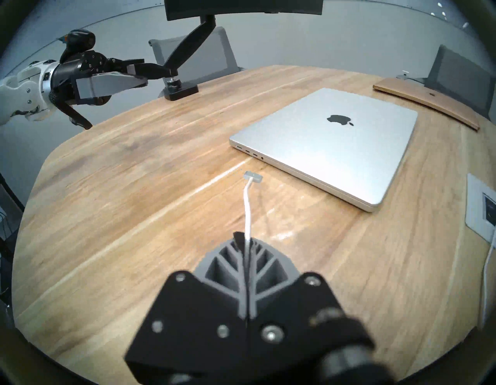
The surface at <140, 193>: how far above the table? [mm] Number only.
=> 0
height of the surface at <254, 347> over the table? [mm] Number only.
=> 92
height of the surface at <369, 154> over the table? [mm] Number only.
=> 16
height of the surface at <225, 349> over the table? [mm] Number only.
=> 93
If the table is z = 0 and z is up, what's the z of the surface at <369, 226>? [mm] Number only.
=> 0
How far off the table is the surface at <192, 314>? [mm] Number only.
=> 88
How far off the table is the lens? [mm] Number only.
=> 156
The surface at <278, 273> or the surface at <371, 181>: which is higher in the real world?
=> surface at <278, 273>
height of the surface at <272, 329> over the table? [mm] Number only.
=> 88
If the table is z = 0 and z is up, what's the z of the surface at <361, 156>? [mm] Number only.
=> 16
